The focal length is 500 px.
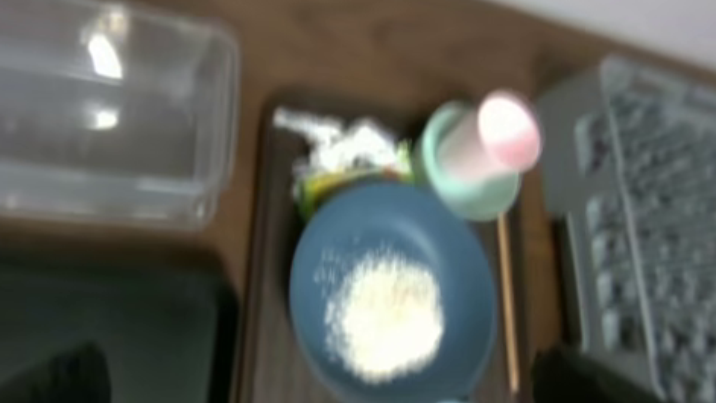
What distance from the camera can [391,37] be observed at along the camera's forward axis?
1.895 ft

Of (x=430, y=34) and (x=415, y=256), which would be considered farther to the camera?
(x=430, y=34)

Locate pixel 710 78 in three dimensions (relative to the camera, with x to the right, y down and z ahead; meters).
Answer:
(0.581, -0.204, 0.852)

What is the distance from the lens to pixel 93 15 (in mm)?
354

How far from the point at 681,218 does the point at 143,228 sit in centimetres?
65.2

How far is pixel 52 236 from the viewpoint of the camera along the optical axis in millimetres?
366

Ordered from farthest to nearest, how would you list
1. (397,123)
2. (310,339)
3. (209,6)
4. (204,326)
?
1. (397,123)
2. (209,6)
3. (310,339)
4. (204,326)

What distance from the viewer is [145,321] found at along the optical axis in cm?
37.9

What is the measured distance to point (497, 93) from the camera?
62.8cm

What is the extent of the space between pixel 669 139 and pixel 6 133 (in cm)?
76.8

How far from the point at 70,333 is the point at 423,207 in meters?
0.317

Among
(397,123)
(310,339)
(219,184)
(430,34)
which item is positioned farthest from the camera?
(430,34)

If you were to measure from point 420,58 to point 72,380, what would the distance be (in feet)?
1.828

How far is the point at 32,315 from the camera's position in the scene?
0.346m

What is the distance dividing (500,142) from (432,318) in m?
0.186

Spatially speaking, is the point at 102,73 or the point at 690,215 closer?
the point at 102,73

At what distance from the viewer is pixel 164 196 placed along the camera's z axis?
331 mm

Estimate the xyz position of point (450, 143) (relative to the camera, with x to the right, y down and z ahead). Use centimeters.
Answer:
(9.3, -5.9, 50.9)

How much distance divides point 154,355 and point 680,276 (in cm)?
61.8

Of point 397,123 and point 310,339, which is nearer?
point 310,339

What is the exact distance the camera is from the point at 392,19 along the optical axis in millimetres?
586

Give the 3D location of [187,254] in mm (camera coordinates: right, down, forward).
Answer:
(-145, 45, 410)

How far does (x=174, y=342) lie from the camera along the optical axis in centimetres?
38.4
